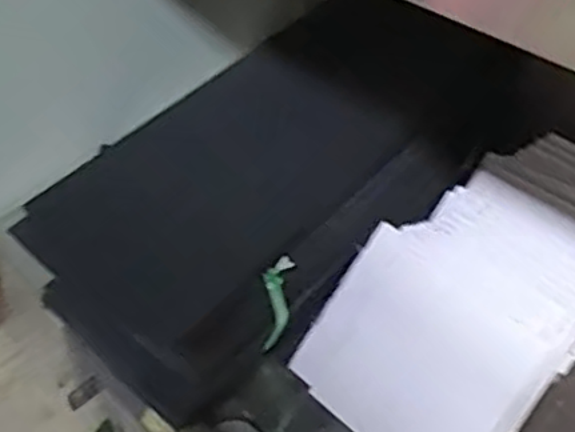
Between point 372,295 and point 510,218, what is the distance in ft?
0.51

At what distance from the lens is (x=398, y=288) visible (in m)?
0.76

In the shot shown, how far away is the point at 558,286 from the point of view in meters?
0.71

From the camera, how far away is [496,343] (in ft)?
2.35

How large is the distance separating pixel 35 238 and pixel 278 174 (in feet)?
0.71

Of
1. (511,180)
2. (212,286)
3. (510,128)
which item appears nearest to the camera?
(212,286)

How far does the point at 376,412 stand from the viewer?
2.472 ft

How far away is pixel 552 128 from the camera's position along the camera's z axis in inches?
36.04

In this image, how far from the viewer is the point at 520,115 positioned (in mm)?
910

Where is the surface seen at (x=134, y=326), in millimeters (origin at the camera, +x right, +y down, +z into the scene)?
(-126, 90, 651)

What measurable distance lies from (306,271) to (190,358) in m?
0.14

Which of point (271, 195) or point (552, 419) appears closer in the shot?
point (271, 195)

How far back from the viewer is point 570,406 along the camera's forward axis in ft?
2.54

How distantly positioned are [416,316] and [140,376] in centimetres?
25.8

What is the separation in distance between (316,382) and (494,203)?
25.0 cm

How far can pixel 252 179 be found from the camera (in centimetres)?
68.7

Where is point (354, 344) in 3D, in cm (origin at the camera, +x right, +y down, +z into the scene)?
(6.3, 12.2, 77.1)

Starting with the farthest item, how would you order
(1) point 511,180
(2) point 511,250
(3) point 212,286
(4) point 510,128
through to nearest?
(4) point 510,128, (1) point 511,180, (2) point 511,250, (3) point 212,286

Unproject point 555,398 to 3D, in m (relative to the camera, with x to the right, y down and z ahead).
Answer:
(0.251, 0.170, 0.778)

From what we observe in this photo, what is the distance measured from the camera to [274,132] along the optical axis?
0.71 m

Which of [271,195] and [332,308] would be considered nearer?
[271,195]

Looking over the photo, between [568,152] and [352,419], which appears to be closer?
[352,419]

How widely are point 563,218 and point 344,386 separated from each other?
26.5cm
